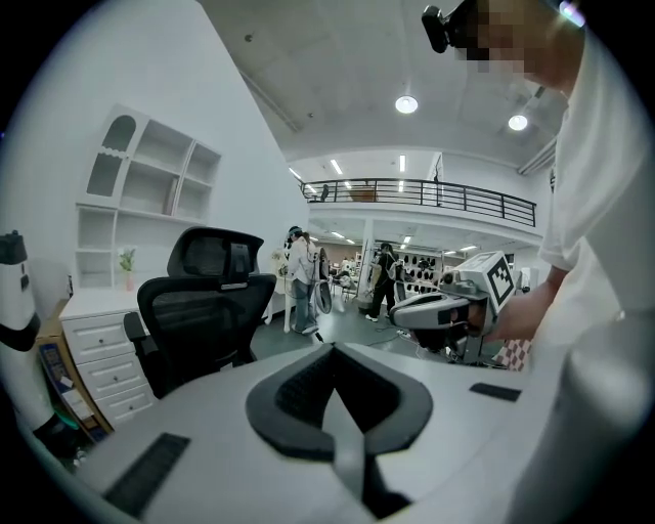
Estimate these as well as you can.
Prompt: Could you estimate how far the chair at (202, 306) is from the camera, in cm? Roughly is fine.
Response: Depth: 38 cm.

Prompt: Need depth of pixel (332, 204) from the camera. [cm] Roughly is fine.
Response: The camera is 469 cm from pixel (332, 204).

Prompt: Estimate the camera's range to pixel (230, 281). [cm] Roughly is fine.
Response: About 43 cm from the camera.

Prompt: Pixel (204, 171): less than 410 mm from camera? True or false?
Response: False.

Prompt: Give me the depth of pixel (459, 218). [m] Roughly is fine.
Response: Roughly 3.36 m from the viewpoint.

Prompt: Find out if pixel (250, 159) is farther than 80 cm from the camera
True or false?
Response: True.

